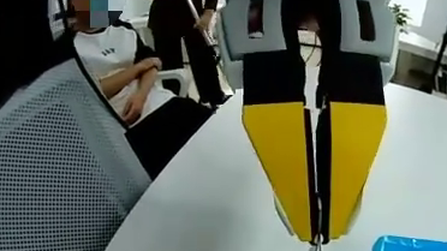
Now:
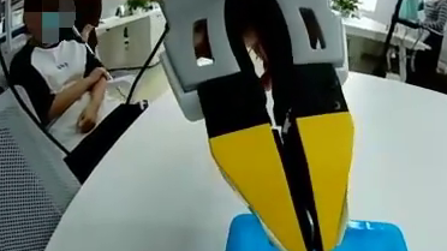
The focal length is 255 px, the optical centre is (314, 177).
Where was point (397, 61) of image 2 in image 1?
[444, 81]
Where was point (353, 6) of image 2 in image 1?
[402, 21]
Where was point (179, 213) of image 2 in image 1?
[281, 225]
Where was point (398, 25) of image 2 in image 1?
out of view
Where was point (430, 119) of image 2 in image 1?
out of view
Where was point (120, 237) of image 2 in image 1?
[210, 247]
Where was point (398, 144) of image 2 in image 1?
out of view
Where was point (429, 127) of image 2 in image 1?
out of view
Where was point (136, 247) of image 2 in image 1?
out of view
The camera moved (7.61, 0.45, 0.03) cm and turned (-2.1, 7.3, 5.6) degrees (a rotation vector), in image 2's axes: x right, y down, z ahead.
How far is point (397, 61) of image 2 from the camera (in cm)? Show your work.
Same point in image 1: (444, 81)
Lens distortion: too large to triangulate
Depth by eye ≈ 202.8 cm
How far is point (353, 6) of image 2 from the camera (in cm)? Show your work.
Same point in image 1: (402, 21)
Lens distortion: too large to triangulate
Depth by eye ≈ 249.6 cm
